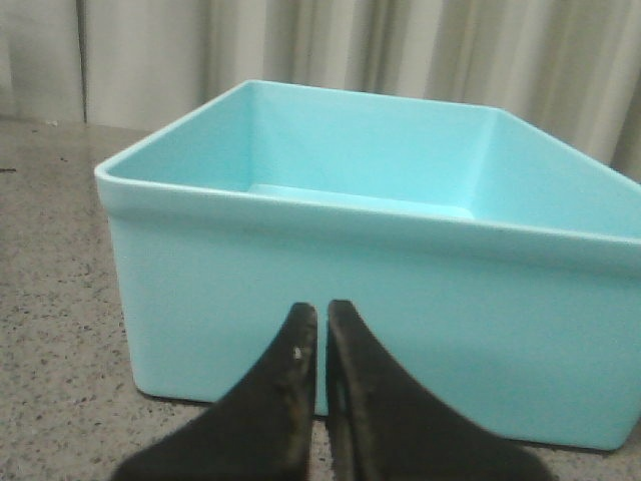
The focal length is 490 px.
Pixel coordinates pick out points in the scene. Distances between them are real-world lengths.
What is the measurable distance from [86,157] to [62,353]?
32.8cm

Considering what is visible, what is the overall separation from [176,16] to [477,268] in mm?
544

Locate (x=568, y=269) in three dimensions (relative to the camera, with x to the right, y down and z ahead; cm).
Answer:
(8.8, 1.7, 17.7)

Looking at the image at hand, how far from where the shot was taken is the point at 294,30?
635 mm

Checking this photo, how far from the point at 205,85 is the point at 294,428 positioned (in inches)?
25.24

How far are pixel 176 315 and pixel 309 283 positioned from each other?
0.06m

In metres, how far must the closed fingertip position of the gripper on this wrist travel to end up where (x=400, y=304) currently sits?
0.08

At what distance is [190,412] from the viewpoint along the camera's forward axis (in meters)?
0.21

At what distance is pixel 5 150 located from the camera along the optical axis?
511mm

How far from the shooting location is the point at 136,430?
0.665ft

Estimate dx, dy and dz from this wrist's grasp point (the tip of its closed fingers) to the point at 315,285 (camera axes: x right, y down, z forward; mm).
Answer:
(-2, -9, 69)

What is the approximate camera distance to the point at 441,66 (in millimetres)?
630

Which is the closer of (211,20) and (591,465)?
(591,465)

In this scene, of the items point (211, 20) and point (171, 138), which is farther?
point (211, 20)

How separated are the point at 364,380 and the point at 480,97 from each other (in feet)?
2.11

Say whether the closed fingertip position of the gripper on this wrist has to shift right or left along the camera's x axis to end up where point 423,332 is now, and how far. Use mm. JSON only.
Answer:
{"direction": "right", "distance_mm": 40}

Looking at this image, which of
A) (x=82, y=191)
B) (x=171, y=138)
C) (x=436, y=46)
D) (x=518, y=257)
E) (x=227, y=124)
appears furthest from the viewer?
(x=436, y=46)

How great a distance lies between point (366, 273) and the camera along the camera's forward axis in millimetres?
182

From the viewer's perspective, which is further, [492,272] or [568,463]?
[568,463]

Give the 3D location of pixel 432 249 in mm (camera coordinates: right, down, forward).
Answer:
(40, 10, 176)

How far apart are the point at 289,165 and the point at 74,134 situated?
0.29m

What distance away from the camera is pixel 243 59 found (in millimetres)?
625

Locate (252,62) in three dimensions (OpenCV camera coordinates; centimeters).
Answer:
(-8.6, -19.8, 62.1)

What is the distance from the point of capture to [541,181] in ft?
1.13

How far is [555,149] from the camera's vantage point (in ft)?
1.09

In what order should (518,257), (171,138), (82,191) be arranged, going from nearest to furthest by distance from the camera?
(518,257) < (171,138) < (82,191)

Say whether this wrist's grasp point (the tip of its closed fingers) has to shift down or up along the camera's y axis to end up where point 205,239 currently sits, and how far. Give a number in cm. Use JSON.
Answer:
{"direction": "up", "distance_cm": 2.6}
